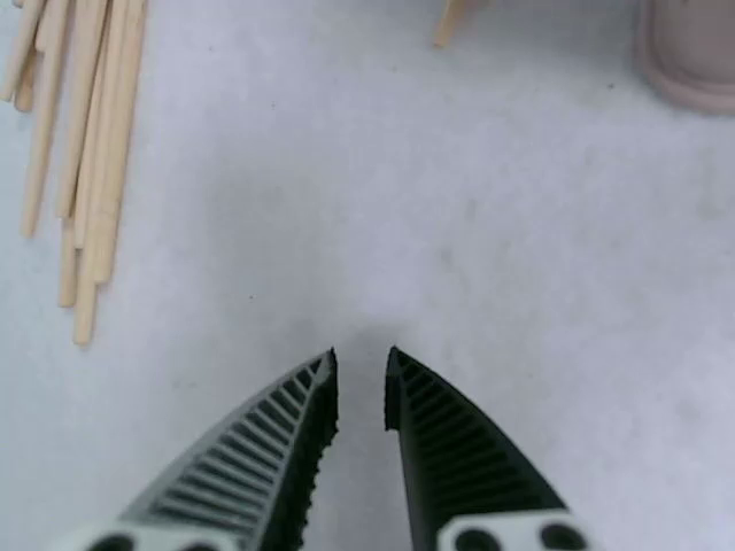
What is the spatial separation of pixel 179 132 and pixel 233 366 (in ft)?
0.264

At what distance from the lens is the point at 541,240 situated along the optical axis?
125mm

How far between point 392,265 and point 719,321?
76 millimetres

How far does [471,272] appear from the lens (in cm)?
13.2

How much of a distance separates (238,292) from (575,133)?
107 millimetres

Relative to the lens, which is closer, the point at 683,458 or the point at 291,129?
the point at 683,458

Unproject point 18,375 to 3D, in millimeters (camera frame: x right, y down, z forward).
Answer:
(-141, 39, 209)

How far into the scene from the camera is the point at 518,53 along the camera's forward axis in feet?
0.424

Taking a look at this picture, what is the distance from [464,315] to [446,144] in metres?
0.045

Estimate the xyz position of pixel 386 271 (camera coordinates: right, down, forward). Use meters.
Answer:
(0.005, -0.002, 0.142)

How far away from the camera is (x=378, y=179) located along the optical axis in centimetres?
14.4

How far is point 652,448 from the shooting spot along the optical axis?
11.6cm

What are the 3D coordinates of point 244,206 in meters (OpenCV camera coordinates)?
(-0.039, -0.023, 0.163)

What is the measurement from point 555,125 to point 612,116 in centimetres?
1.2

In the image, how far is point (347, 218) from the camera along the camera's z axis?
0.148 meters

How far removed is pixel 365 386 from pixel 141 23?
0.489 feet

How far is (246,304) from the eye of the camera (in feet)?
0.534

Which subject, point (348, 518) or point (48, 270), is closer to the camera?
point (348, 518)

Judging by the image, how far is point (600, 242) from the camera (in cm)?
12.1

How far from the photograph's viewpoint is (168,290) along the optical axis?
0.177 m
